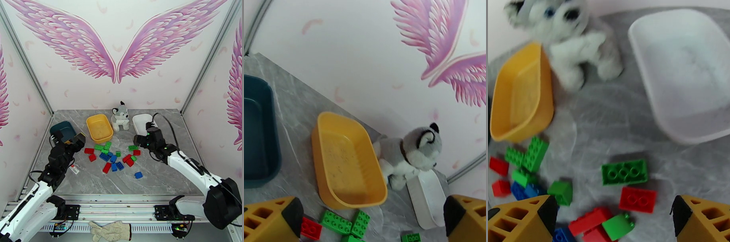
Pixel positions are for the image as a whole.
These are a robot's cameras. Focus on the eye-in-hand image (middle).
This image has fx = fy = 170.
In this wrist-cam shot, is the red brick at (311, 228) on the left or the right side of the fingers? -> Left
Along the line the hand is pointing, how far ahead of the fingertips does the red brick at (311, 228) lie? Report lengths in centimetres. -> ~6.8 centimetres
